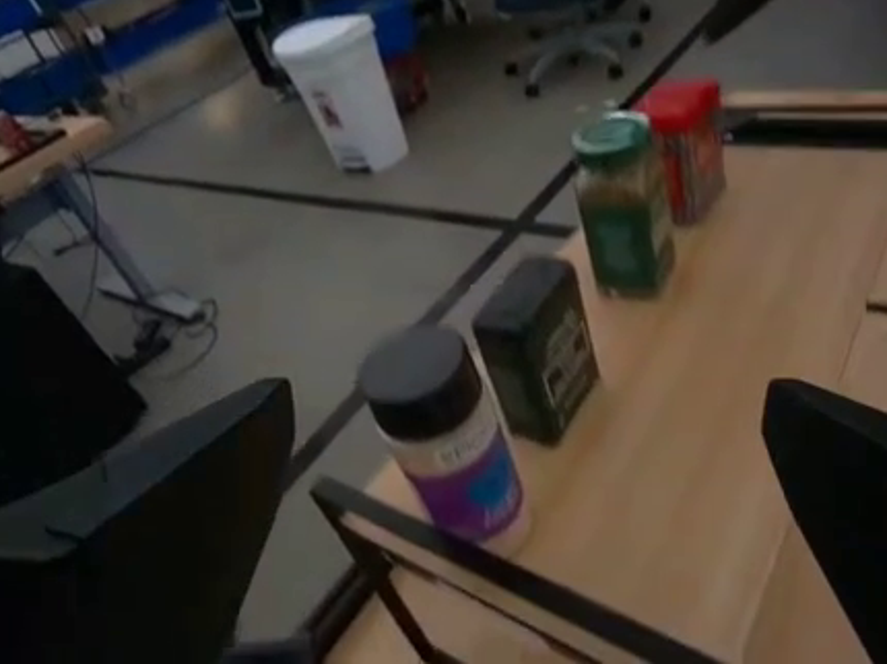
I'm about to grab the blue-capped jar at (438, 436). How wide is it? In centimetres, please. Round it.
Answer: 5
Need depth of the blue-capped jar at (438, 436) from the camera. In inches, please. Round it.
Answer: 10
